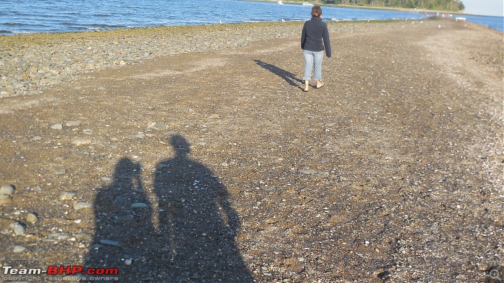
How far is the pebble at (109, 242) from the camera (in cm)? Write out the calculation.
Edge pixels: (99, 241), (119, 243)
Actual span ≈ 20.2 cm
Span in the image = √((119 - 99)² + (243 - 241)²) = 20 px
Focal length ≈ 440 px
Depth = focal length · actual span / span in the image = 440 · 20.2 / 20 = 444.4 cm
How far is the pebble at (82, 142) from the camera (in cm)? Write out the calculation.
Edge pixels: (71, 143), (91, 141)
Actual span ≈ 32.6 cm
Span in the image = √((91 - 71)² + (143 - 141)²) = 20 px
Depth = focal length · actual span / span in the image = 440 · 32.6 / 20 = 717.2 cm
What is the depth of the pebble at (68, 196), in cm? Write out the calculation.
Edge pixels: (59, 195), (75, 195)
Actual span ≈ 19.8 cm
Span in the image = 75 - 59 = 16 px
Depth = focal length · actual span / span in the image = 440 · 19.8 / 16 = 544.5 cm
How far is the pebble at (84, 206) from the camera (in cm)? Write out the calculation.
Edge pixels: (73, 207), (92, 203)
Actual span ≈ 23.2 cm
Span in the image = √((92 - 73)² + (207 - 203)²) = 19 px
Depth = focal length · actual span / span in the image = 440 · 23.2 / 19 = 537.3 cm
